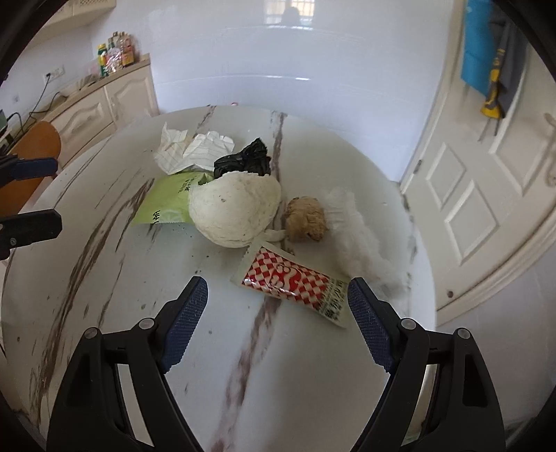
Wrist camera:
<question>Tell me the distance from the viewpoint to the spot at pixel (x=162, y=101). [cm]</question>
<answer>111.8 cm</answer>
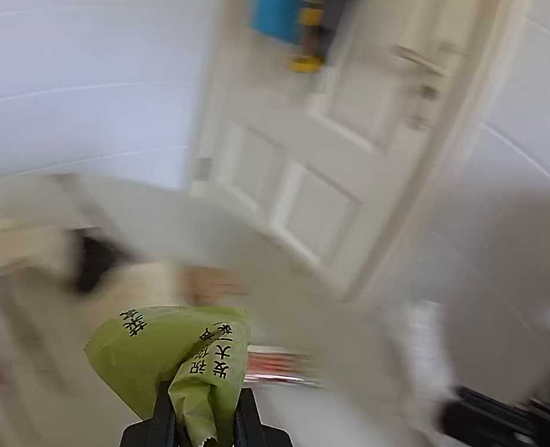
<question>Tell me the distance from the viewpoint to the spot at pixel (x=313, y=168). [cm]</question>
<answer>116.0 cm</answer>
